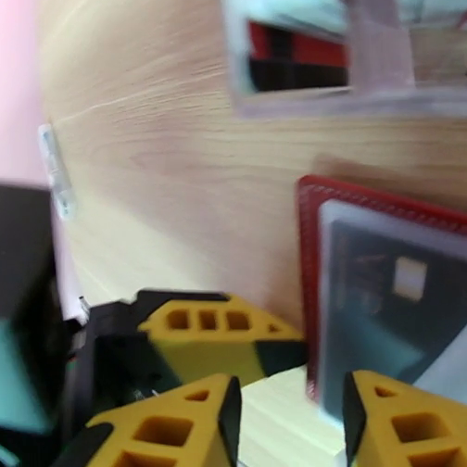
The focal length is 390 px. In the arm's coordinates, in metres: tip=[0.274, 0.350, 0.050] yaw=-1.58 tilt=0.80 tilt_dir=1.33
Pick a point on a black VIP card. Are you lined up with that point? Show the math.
Black VIP card: pixel (398, 298)
Spot straight below the gripper: (373, 331)
Gap right in the picture ≈ 0.008 m
Gap up in the picture ≈ 0.015 m
Picture right, in the arm's axes = (cos(yaw), sin(yaw)) = (cos(-1.58), sin(-1.58)) = (-0.009, -1.000)
Picture up, in the arm's axes = (-sin(yaw), cos(yaw)) = (1.000, -0.009)
Move = gap right × picture right + gap up × picture up = 0.008 × (-0.009, -1.000) + 0.015 × (1.000, -0.009) = (0.015, -0.008) m
Goal = tip + move = (0.274, 0.350) + (0.015, -0.008) = (0.289, 0.342) m
Distance to move = √(0.015² + (-0.008)²) = 0.017 m
Lined up (within 0.02 m)? 0.017 < 0.02, so yes
